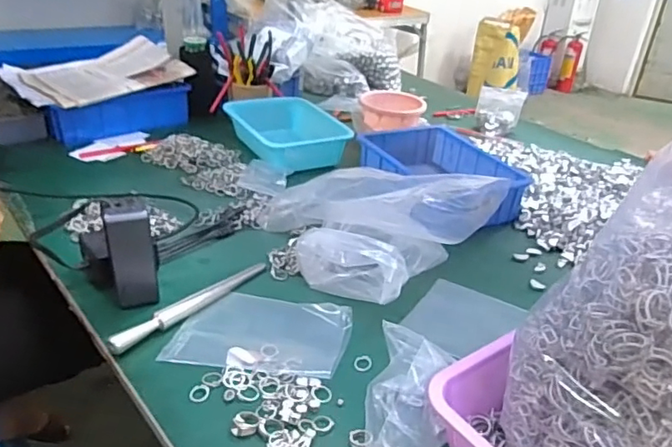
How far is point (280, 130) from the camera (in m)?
1.083
